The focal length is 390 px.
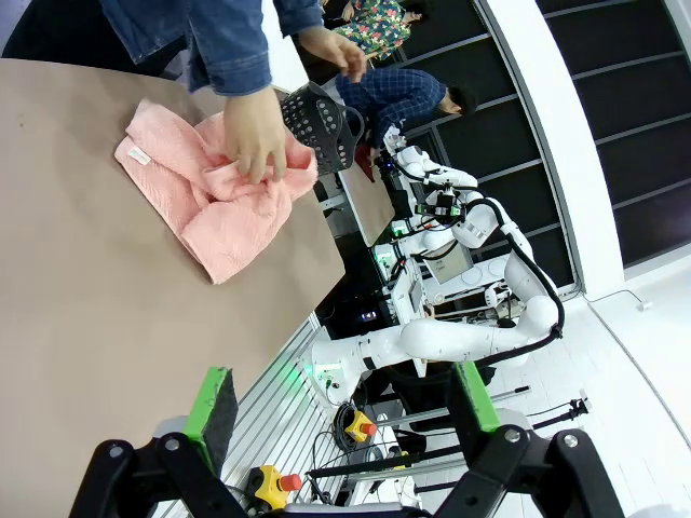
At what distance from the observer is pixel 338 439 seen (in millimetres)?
1137

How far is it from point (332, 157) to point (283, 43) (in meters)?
0.951

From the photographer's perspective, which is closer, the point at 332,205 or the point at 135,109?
the point at 135,109

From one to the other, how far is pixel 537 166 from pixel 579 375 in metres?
2.358

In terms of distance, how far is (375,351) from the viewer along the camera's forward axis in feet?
3.611

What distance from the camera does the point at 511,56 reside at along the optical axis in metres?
3.346

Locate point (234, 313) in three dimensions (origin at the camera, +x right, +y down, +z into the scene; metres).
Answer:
(-0.194, 0.084, 0.671)

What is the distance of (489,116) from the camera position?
3.940 meters

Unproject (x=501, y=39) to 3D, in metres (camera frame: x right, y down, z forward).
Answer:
(1.607, -2.319, 3.320)

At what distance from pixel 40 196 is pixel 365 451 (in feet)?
3.912

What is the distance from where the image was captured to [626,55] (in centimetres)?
306.5

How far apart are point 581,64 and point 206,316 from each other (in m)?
4.437

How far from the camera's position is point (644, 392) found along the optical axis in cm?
234.3

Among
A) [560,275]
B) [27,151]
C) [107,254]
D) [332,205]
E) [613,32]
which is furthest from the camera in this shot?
[560,275]

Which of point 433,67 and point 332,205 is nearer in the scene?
point 332,205

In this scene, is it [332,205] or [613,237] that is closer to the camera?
[332,205]

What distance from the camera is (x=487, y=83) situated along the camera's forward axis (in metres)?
3.790

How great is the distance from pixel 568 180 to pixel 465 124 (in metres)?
1.296

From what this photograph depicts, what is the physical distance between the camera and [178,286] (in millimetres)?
558

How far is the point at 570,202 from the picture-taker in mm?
3696

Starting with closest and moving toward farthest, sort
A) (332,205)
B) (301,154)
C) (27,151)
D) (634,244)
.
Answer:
(27,151) → (301,154) → (332,205) → (634,244)

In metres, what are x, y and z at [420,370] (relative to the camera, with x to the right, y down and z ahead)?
(0.466, 0.645, 2.318)

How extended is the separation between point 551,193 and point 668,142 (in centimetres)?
169.8
